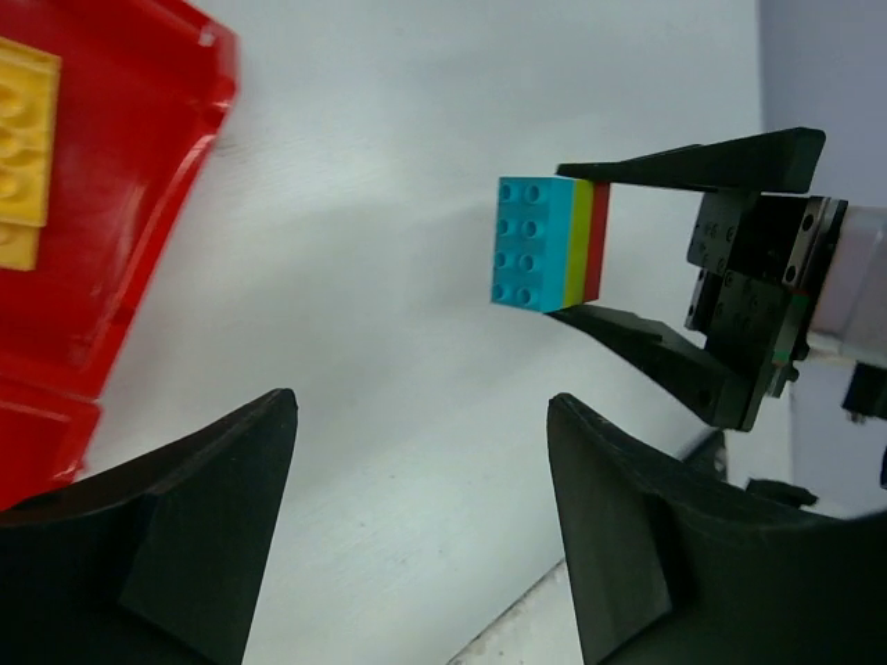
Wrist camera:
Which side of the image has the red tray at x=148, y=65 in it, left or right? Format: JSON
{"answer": "left"}
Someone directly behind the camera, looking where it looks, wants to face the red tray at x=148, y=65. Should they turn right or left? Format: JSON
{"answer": "left"}
